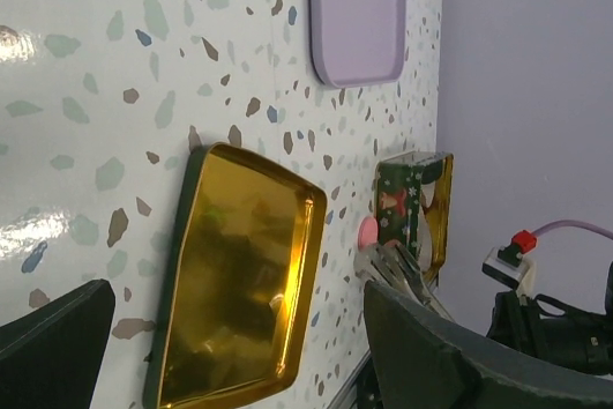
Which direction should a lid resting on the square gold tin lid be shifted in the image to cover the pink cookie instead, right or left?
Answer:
right
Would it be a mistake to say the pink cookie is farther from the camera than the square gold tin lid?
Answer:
no
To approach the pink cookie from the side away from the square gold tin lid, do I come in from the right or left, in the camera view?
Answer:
right
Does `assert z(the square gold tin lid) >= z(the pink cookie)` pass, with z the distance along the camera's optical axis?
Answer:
no
